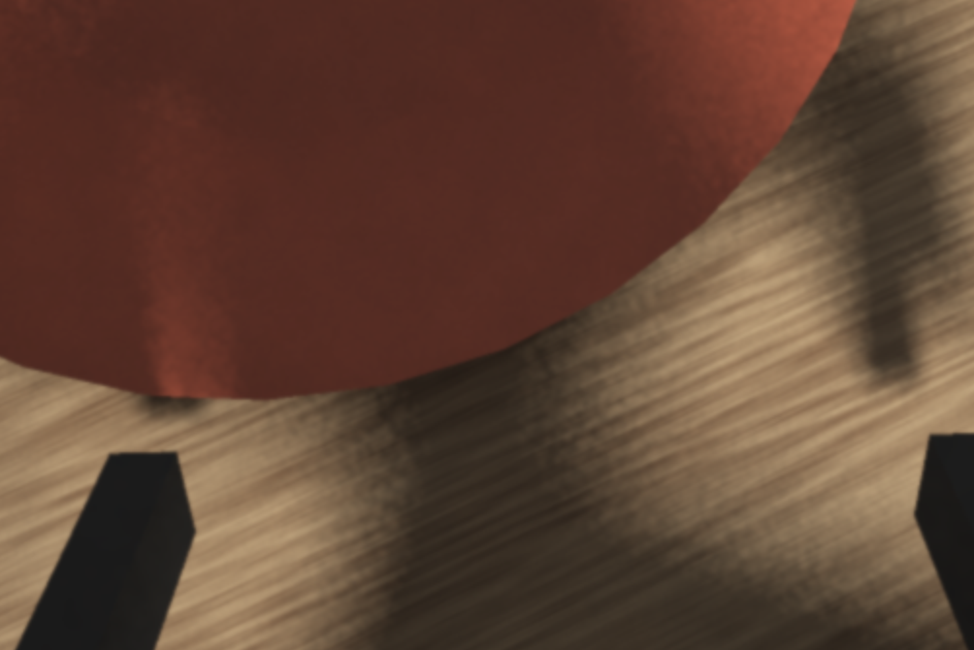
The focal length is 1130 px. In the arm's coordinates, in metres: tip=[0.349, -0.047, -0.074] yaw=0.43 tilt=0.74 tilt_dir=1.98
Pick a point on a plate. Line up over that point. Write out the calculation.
Plate: at (367, 41)
Where the gripper would land if it went straight down: (553, 481)
Error right in the image: about -0.025 m
Error up in the image: about 0.060 m
Image right, in the arm's axes = (cos(yaw), sin(yaw)) = (cos(0.43), sin(0.43)) = (0.909, 0.417)
Image up, in the arm's axes = (-sin(yaw), cos(yaw)) = (-0.417, 0.909)
Move = error right * image right + error up * image up = -0.025 * (0.909, 0.417) + 0.060 * (-0.417, 0.909) = (-0.048, 0.044) m
Goal = tip + move = (0.349, -0.047) + (-0.048, 0.044) = (0.301, -0.003) m
Distance to move = sqrt((-0.048)^2 + 0.044^2) = 0.065 m
Already lined up (within 0.02 m)? 0.065 >= 0.02, so no
